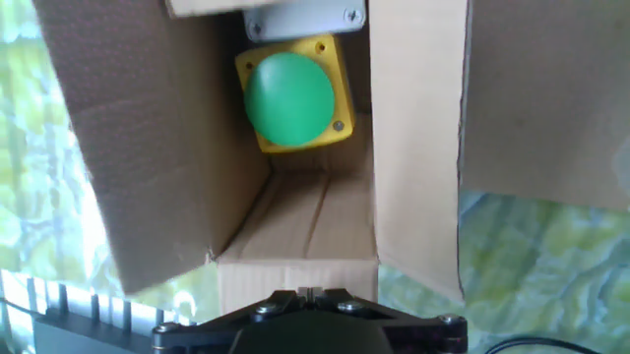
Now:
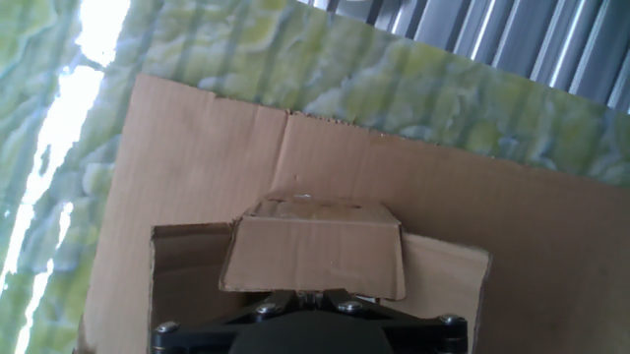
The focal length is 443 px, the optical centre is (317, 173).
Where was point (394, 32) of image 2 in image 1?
out of view
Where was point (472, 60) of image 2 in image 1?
out of view
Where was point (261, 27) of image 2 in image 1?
out of view
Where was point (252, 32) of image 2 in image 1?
out of view
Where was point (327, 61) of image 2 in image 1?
out of view
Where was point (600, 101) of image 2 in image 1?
out of view
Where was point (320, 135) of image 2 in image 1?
hidden
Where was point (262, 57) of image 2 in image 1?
out of view
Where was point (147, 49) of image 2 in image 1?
out of view
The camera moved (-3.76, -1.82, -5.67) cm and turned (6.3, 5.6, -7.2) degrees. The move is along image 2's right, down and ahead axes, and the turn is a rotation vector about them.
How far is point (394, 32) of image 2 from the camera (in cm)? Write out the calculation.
Same point in image 1: out of view, so can't triangulate
Depth by eye ≈ 41.1 cm
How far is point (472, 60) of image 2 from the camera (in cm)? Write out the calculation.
Same point in image 1: out of view, so can't triangulate
Depth by eye ≈ 40.9 cm
